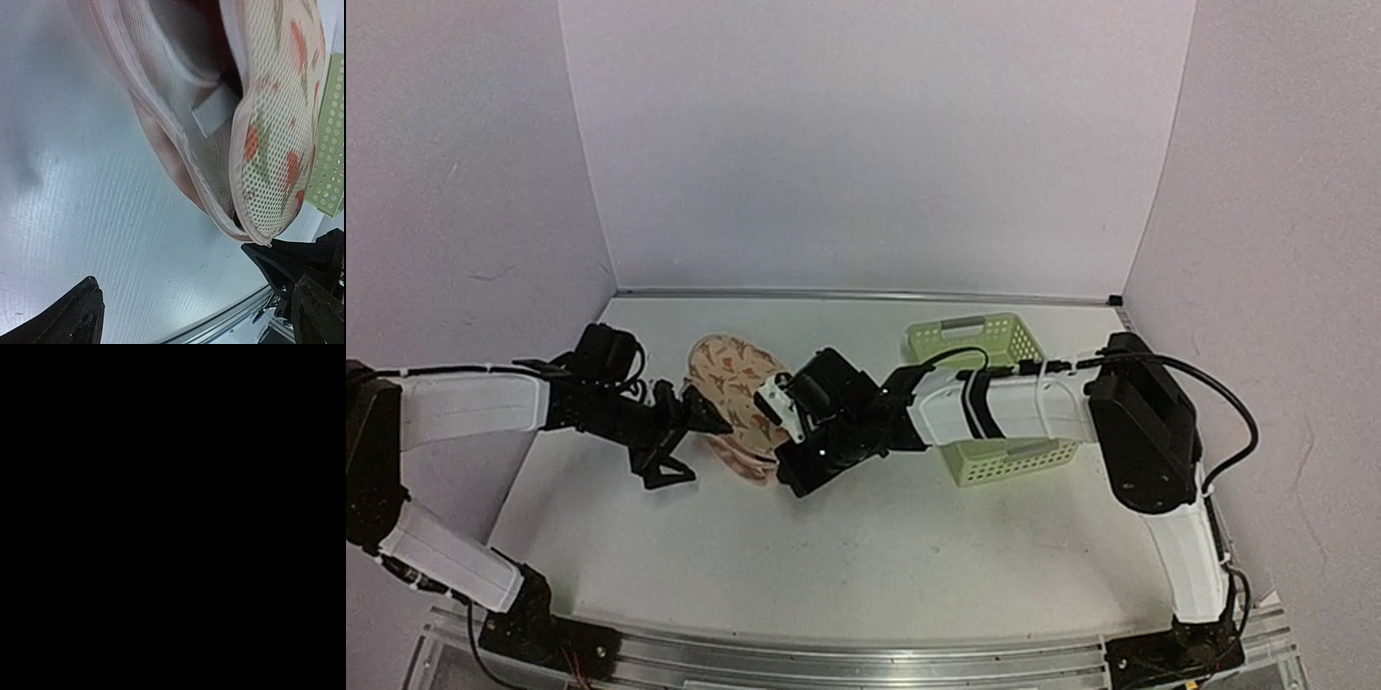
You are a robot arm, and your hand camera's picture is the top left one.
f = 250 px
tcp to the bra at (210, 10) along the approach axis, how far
About 4.8 inches along the axis.
